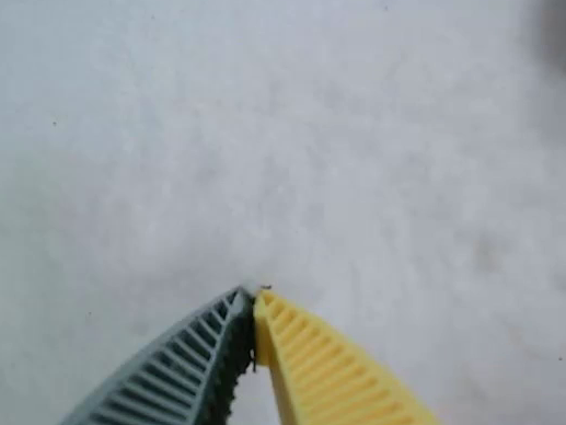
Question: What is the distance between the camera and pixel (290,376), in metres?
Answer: 0.098 metres.

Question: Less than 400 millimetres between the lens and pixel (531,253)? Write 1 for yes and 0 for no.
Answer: 1

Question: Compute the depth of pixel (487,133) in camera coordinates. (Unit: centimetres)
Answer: 18.6 centimetres.

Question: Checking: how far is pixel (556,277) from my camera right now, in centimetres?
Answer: 16.3 centimetres.

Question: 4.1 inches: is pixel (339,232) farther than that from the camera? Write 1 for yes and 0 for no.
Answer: 1

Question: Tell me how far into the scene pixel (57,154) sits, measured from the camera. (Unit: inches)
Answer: 8.3 inches.

